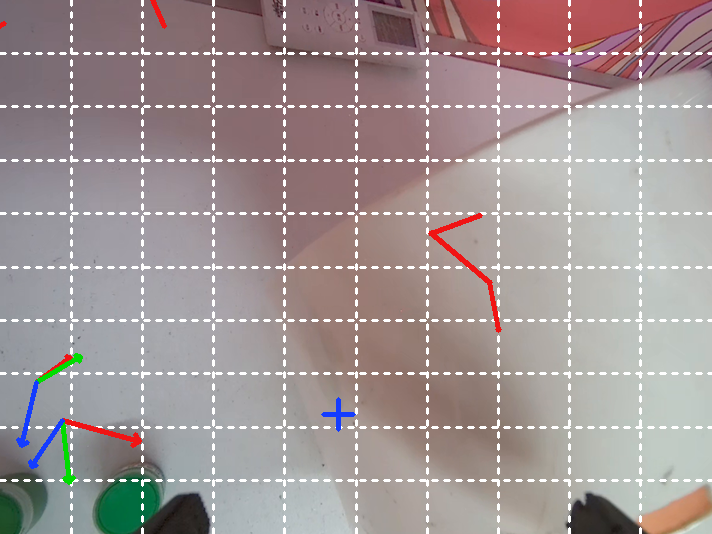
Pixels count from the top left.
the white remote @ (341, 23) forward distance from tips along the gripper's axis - 351 mm
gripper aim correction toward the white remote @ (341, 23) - 39 mm to the left and 130 mm up
